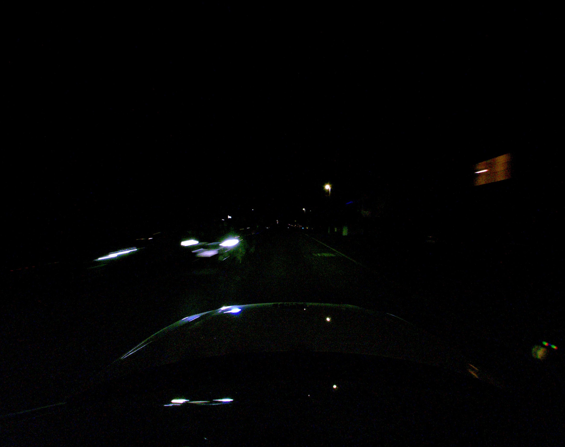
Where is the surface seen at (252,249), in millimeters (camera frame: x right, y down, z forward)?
(-1777, 1410, 10970)

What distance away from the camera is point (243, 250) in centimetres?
837

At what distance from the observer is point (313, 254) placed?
33.6 ft

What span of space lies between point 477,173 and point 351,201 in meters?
16.4

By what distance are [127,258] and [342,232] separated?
76.0ft

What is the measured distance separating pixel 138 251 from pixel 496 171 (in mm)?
15153

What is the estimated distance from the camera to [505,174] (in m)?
9.52

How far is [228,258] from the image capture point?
25.7ft

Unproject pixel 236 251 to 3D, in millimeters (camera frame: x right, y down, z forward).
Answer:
(-1819, 1059, 7716)

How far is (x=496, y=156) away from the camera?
32.4 ft

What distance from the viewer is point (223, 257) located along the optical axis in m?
7.67

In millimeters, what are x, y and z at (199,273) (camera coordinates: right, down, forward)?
(-2707, 1577, 6616)

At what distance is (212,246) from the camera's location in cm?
756

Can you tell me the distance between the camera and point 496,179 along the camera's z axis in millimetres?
9898

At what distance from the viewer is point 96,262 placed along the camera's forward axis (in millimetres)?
5146
